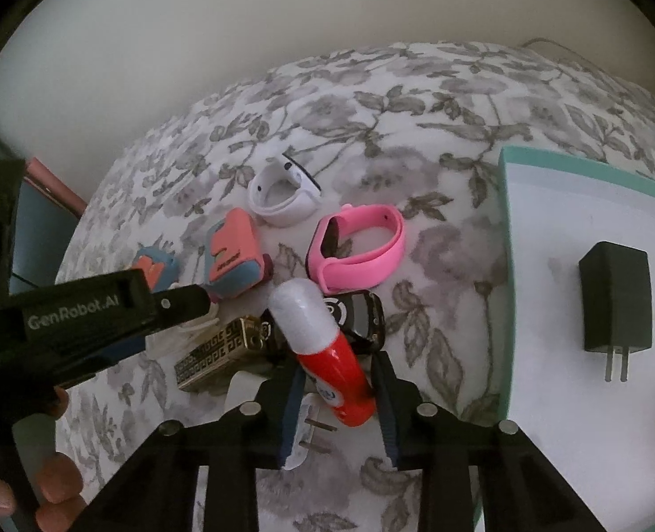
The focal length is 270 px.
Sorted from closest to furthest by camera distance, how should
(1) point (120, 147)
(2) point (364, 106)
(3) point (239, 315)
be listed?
(3) point (239, 315), (2) point (364, 106), (1) point (120, 147)

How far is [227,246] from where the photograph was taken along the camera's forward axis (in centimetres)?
16.3

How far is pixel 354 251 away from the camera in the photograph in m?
0.163

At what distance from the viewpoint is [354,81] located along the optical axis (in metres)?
0.258

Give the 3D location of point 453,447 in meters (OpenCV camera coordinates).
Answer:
(0.033, 0.047, 0.055)

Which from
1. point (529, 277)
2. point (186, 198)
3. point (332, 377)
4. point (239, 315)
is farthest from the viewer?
point (186, 198)

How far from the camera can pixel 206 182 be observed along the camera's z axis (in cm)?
26.2

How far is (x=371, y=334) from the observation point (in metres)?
0.121

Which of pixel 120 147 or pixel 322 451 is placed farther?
pixel 120 147

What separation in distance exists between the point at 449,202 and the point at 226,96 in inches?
16.84

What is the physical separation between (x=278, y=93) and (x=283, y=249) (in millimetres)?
255

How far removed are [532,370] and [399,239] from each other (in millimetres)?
94

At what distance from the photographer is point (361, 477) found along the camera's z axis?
106mm

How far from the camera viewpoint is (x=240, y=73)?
0.407m

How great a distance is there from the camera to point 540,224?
0.124 metres

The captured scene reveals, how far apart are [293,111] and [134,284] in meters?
0.260

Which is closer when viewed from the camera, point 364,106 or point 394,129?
point 394,129

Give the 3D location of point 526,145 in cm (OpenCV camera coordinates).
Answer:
(14.5, -9.3, 14.9)

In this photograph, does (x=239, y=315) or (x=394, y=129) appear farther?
(x=394, y=129)

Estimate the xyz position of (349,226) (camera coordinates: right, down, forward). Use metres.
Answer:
(0.013, -0.024, 0.164)

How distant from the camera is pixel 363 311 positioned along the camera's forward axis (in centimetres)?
12.3

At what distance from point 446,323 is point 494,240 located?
2.25 inches

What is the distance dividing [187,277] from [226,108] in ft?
0.973
